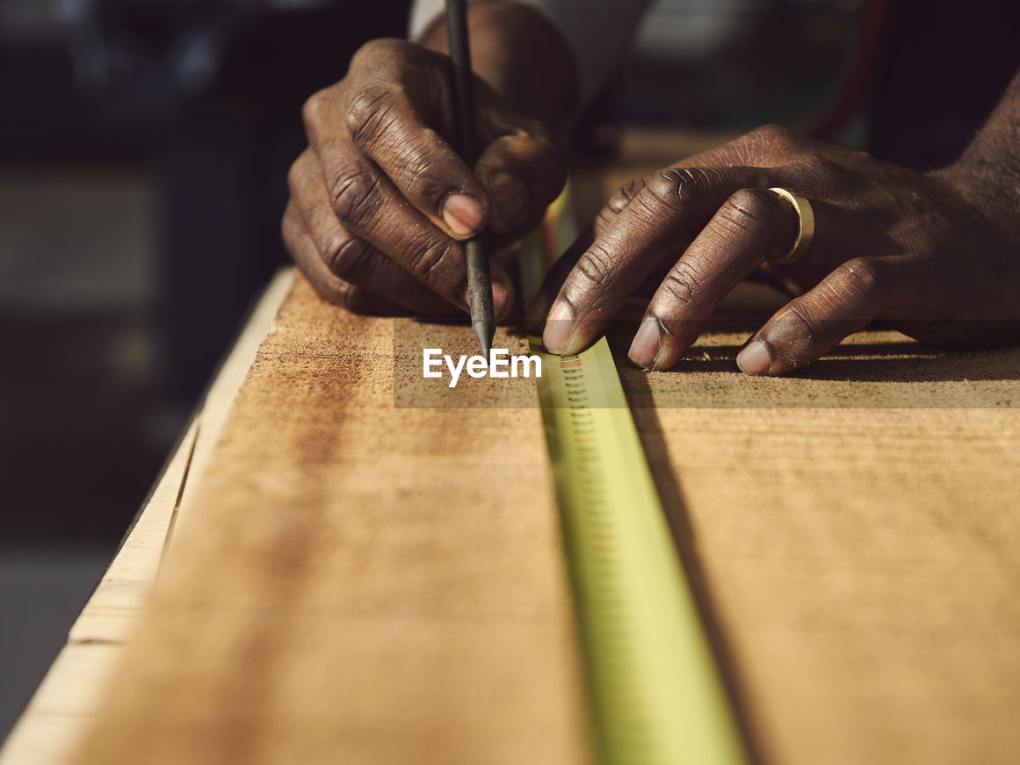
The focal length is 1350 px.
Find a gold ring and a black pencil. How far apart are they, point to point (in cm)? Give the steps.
Gold ring: pixel (801, 227), depth ≈ 45.1 cm
Black pencil: pixel (468, 154), depth ≈ 49.1 cm
Difference in the image plane ≈ 11.8 cm
Depth difference = 49.1 − 45.1 = 4.0 cm
Distance = √(difference in the image plane² + depth difference²) = √(11.8² + 4.0²) = 12.5 cm
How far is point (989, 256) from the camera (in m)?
0.476
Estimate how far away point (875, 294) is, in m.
0.446
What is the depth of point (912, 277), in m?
0.455
